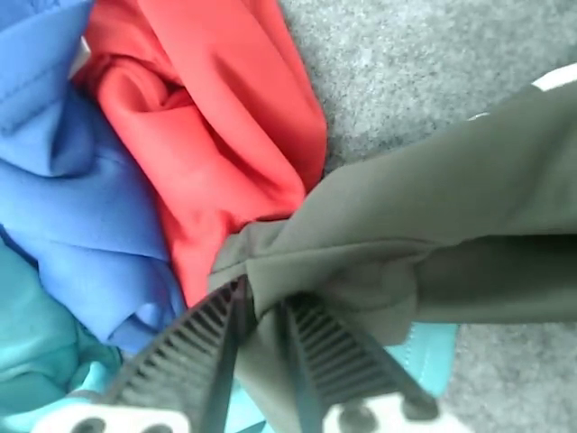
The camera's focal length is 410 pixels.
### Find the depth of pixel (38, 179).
Estimated at 10.4 centimeters.

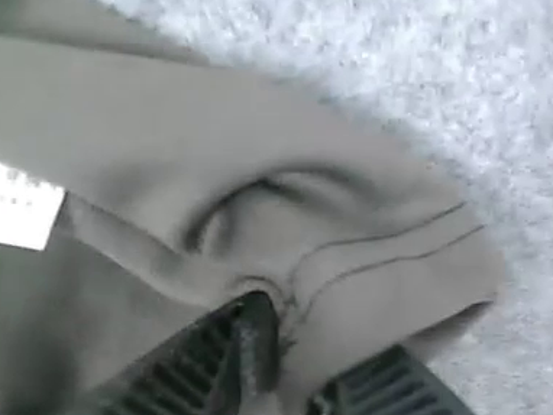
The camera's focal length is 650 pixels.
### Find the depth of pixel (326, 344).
Estimated at 11.7 centimeters.

